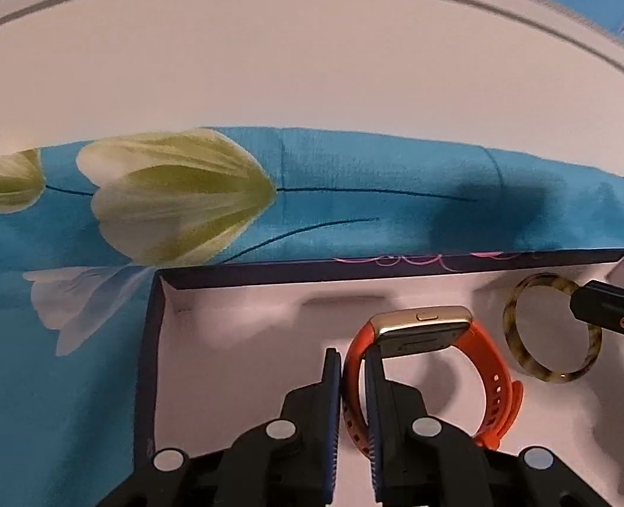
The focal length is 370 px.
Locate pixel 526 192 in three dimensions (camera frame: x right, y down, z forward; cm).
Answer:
(14.6, -4.4, 21.8)

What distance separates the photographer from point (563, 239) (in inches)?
9.53

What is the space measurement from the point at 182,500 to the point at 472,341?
0.12 meters

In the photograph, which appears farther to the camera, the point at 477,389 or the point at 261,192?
the point at 261,192

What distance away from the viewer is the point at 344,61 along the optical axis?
0.18 meters

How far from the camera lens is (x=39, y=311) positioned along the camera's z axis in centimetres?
15.8

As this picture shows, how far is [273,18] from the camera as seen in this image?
158mm

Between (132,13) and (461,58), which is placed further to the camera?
(461,58)

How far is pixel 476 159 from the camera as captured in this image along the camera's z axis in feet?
0.70

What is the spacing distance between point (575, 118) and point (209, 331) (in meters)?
0.27

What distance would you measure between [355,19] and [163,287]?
0.526 ft

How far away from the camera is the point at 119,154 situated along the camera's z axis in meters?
0.19

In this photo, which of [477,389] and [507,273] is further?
[507,273]

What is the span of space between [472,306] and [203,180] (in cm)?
16.5

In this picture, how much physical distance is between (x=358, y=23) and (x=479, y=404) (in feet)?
0.65

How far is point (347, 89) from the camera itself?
191 millimetres

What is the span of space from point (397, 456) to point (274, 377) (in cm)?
8.7

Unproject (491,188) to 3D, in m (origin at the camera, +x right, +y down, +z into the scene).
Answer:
(0.117, -0.044, 0.216)

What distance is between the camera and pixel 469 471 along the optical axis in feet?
0.19

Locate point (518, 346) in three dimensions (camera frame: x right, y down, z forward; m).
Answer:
(0.102, 0.047, 0.157)

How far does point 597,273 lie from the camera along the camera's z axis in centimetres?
19.7
